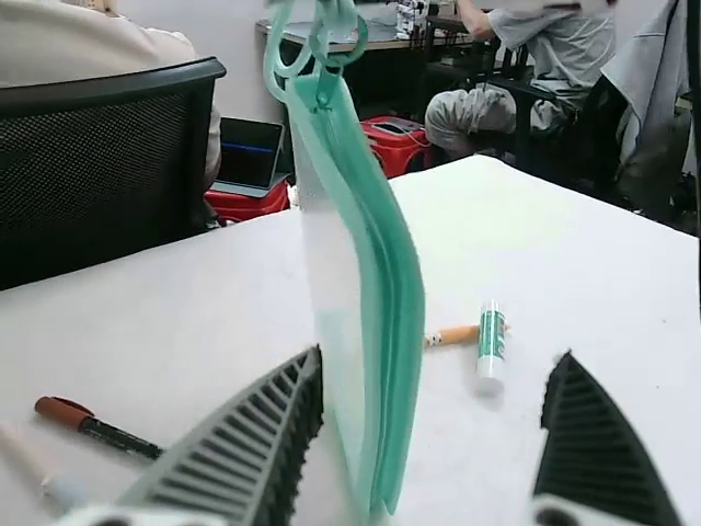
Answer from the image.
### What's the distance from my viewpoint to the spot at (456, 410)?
37.1 centimetres

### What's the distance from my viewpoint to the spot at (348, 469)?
33.4 centimetres

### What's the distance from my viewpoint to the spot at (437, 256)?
54.7 centimetres

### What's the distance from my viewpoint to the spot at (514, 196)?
65.9 centimetres

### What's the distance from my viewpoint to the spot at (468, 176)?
71.8 centimetres

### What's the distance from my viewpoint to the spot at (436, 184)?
70.2 centimetres

